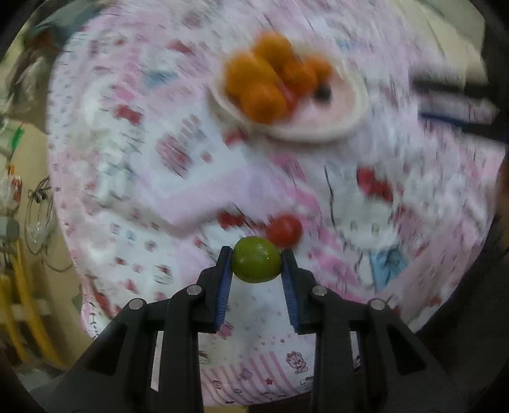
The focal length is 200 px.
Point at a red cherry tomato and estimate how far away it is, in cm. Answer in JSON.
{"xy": [283, 231], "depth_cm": 16.0}
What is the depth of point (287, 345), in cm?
13.8
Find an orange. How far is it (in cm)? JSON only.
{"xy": [262, 102], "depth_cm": 15.9}
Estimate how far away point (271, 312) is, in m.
0.151
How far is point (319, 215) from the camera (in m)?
0.184
